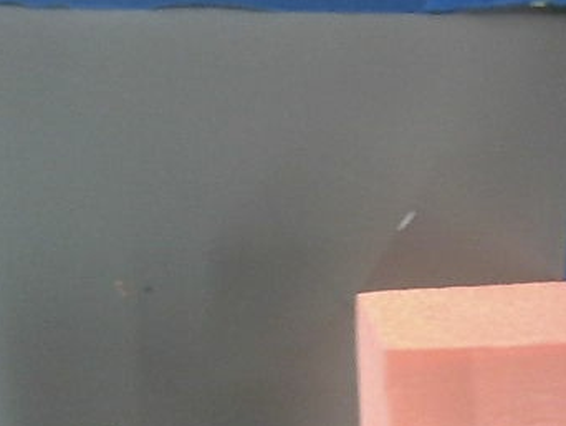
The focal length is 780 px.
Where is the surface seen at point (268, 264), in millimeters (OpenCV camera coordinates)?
(-4, 14, 214)

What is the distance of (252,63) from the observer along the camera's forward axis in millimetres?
209

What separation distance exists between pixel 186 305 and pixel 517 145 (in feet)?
0.332

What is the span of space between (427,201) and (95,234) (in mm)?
92

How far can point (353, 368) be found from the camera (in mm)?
217

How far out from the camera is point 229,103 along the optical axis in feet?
0.689

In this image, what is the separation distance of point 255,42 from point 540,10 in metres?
0.076

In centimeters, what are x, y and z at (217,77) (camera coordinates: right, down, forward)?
(-1.7, -3.6, 20.9)

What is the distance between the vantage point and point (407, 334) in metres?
0.170

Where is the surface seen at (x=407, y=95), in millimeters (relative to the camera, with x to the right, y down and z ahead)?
(34, -31, 210)

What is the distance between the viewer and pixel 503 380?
0.523ft

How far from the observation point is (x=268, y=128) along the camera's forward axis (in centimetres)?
21.1

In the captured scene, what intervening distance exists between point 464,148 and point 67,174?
0.354 feet

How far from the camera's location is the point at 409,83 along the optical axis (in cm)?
21.0

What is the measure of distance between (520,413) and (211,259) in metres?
0.093

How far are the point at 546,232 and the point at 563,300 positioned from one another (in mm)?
26

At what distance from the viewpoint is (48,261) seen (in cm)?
21.4

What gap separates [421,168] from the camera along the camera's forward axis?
0.212 meters
